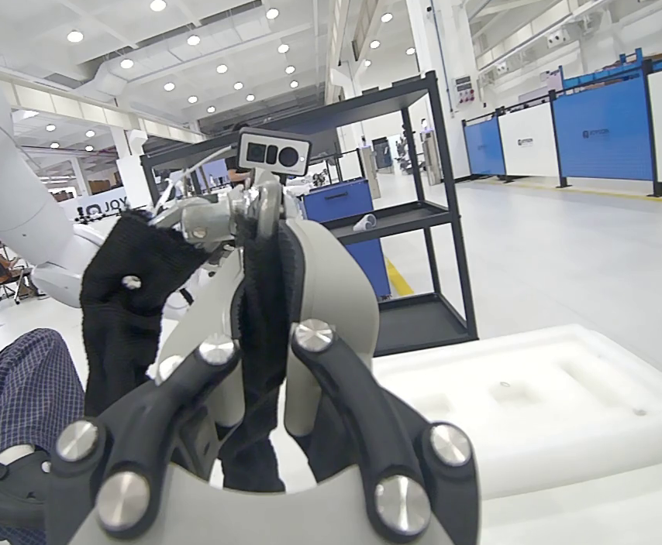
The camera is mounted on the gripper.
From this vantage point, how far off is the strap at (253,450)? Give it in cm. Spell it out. Fourteen centimetres.
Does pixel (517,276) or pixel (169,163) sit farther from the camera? Pixel (517,276).
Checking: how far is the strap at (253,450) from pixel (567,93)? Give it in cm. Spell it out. Four hundred eighty centimetres.
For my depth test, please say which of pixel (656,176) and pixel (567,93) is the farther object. Pixel (567,93).
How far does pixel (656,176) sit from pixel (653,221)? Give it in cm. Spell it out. Sixty-seven centimetres.
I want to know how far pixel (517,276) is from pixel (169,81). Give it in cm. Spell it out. Five hundred ninety-seven centimetres.
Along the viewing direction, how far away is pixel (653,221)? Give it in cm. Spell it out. Two hundred eighty-two centimetres.
